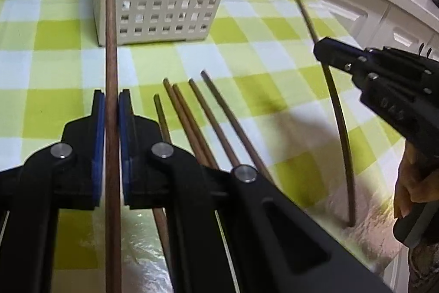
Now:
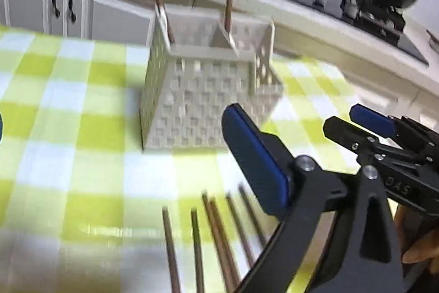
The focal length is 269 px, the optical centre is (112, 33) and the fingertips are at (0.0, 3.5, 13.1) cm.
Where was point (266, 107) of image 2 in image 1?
out of view
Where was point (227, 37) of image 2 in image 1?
out of view
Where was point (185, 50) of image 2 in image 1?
out of view
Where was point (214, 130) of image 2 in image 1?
[166, 12]
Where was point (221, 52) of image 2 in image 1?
out of view
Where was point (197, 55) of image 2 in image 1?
out of view
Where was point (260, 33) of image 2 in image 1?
out of view
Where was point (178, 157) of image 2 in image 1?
[136, 49]
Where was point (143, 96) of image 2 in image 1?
out of view
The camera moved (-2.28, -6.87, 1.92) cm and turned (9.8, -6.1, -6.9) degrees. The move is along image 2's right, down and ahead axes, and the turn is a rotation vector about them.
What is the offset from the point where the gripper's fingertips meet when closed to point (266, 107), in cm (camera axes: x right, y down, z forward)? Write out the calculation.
Same point in image 1: out of view, so can't triangulate
Estimated depth ≈ 25.1 cm
Right of the camera ≈ 16.9 cm
Down from the camera ≈ 8.2 cm
Offset = (right, down, depth) - fingertips = (16.9, 8.2, 25.1) - (0.0, 3.5, 13.1) = (16.9, 4.7, 12.0) cm
Between the fingers? no
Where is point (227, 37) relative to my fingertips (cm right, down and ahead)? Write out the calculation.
Same point in image 1: out of view, so can't triangulate
Estimated depth ≈ 26.4 cm
Right of the camera ≈ 12.1 cm
Down from the camera ≈ 0.4 cm
Offset = (right, down, depth) - fingertips = (12.1, 0.4, 26.4) - (0.0, 3.5, 13.1) = (12.1, -3.1, 13.3) cm
Between the fingers? no
